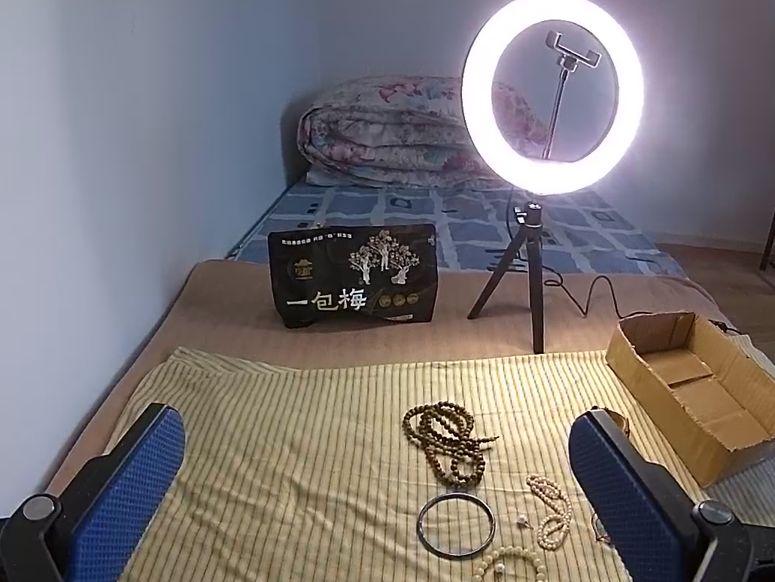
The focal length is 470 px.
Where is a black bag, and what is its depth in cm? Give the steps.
Pixel: (372, 270)
Endpoints: (271, 278), (436, 271)
Size in the image = sqrt((436 - 271)**2 + (278 - 271)**2) = 165 px
Actual size ~ 23.6 cm
Distance from the camera = focal length * actual size / size in the image = 470 * 23.6 / 165 = 67.2 cm
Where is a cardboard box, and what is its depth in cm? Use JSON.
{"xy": [724, 413], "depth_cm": 45.7}
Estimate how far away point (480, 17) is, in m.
1.550
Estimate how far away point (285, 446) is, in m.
0.459
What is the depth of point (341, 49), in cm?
163.3
